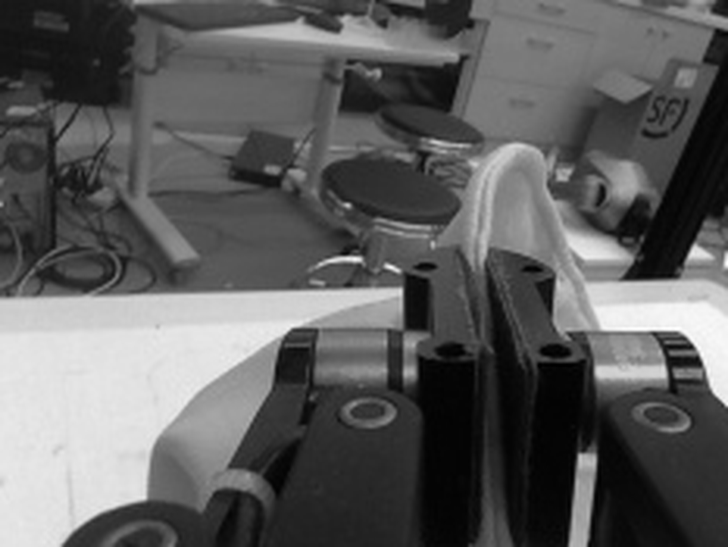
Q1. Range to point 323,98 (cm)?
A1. approximately 220 cm

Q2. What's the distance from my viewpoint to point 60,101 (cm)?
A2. approximately 283 cm

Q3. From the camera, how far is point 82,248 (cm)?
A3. approximately 180 cm

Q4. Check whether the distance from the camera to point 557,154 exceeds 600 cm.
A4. no

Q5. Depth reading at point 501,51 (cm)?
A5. approximately 312 cm

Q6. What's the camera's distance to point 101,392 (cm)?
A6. approximately 44 cm

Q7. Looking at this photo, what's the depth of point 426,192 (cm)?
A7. approximately 153 cm

